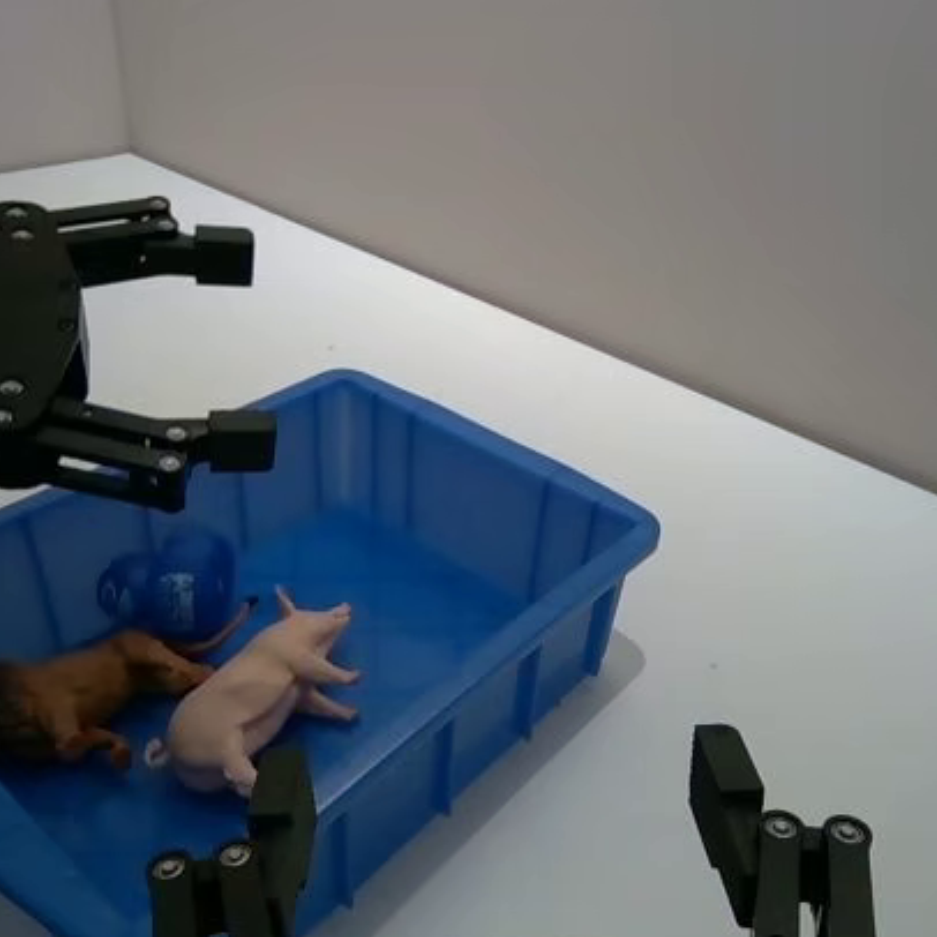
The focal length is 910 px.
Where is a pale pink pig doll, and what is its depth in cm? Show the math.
Pixel: (252, 695)
Edge pixels: (196, 791), (350, 612)
Span in the image = √((350 - 196)² + (791 - 612)²) = 236 px
Physical span ≈ 9.1 cm
Depth = focal length × physical span / span in the image = 910 × 9.1 / 236 = 35.1 cm
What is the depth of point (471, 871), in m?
0.306
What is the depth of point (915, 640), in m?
0.418
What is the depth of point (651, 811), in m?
0.332
